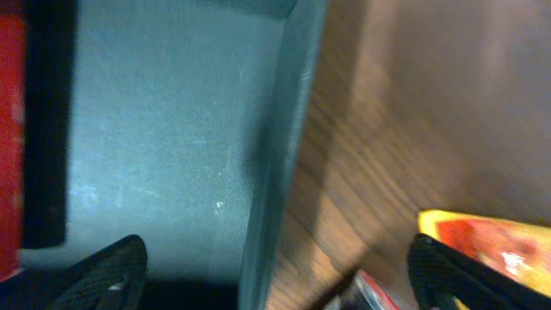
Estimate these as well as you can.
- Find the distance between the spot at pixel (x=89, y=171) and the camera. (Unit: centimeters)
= 16
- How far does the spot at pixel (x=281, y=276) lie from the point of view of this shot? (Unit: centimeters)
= 19
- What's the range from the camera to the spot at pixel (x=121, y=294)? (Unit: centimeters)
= 8
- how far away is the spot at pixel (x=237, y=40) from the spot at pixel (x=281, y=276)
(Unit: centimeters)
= 15
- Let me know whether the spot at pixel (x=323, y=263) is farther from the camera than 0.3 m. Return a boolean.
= false
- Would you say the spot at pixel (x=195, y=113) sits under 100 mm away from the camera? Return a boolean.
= false
